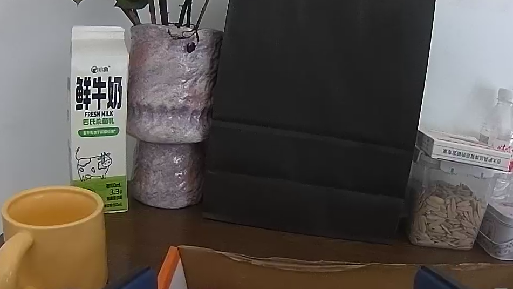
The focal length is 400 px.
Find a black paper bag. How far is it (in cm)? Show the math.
Location: (322, 61)
Endpoints: (221, 56), (423, 89)
Size in pixels = sqrt((423 - 221)^2 + (89 - 56)^2) = 205 px
Real size ≈ 24.9 cm
Distance from the camera = focal length * real size / size in pixels = 400 * 24.9 / 205 = 48.6 cm
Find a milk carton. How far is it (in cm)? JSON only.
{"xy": [101, 58], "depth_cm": 42.7}
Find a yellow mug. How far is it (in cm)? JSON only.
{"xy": [53, 248], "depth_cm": 27.3}
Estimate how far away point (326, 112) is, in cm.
48.3
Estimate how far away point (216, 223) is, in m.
0.514
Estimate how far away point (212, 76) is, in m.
0.504
